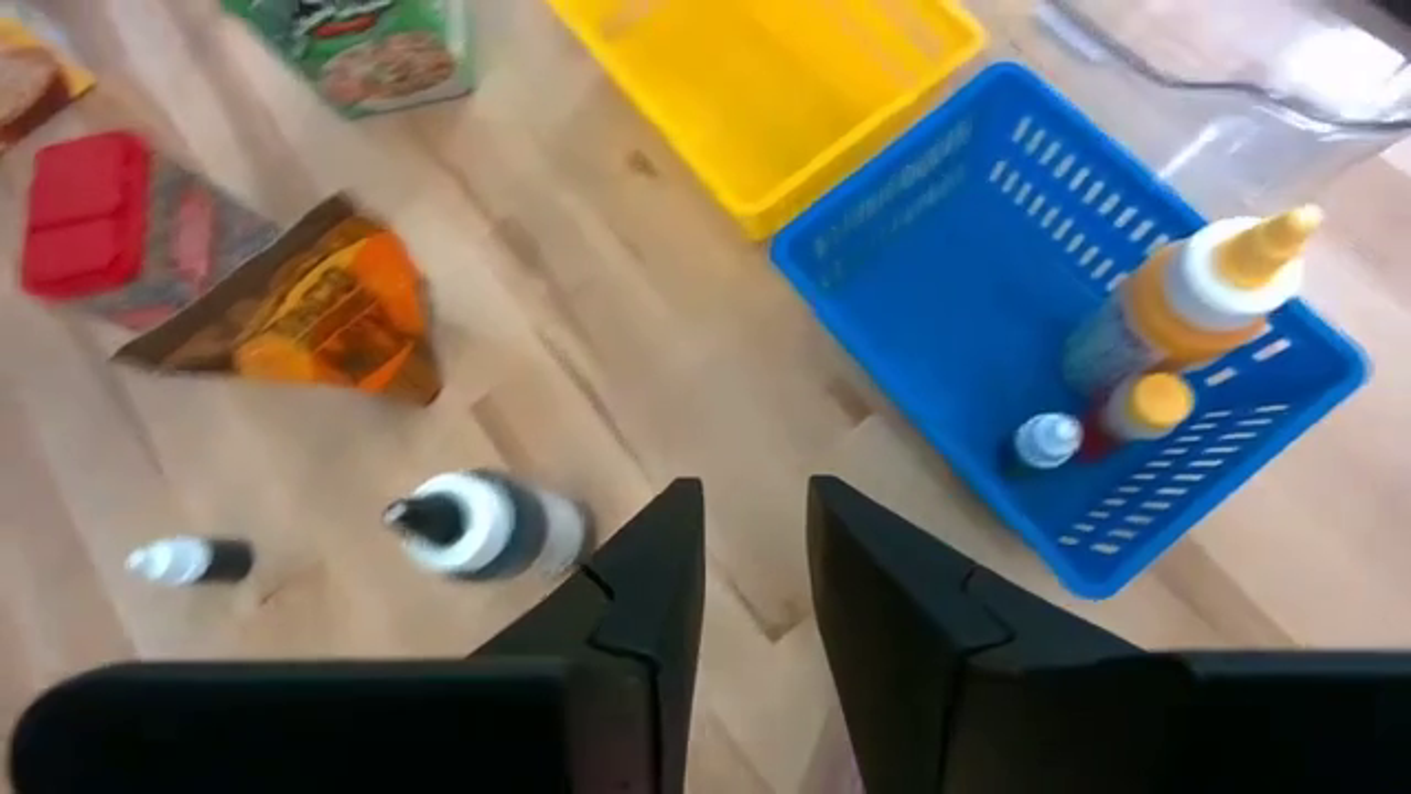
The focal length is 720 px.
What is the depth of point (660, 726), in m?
0.067
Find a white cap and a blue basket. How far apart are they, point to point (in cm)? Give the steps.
White cap: pixel (168, 563), depth: about 27.0 cm
Blue basket: pixel (966, 245), depth: about 29.5 cm
Offset in the image plane: about 33.4 cm
Depth offset = 29.5 - 27.0 = 2.5 cm
Distance = sqrt(offset in the image plane^2 + depth offset^2) = sqrt(33.4^2 + 2.5^2) = 33.5 cm
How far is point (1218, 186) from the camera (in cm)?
28.7
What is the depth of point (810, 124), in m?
0.319
